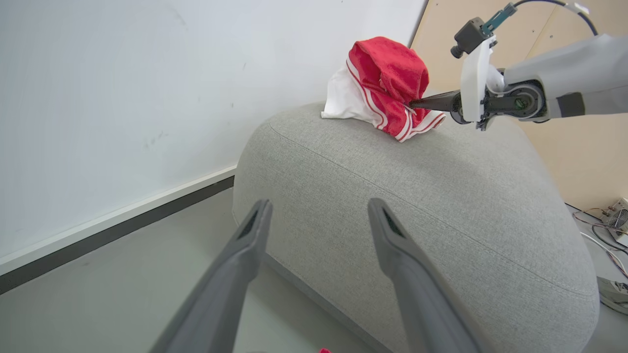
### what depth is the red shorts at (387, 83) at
34.5 cm

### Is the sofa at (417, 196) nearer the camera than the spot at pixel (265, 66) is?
Yes

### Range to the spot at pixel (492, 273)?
26.4 cm

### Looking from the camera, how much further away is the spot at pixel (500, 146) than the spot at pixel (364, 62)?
7.6 cm

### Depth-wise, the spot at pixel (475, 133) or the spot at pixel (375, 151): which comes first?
The spot at pixel (375, 151)

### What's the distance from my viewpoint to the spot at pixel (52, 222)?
40.0 cm

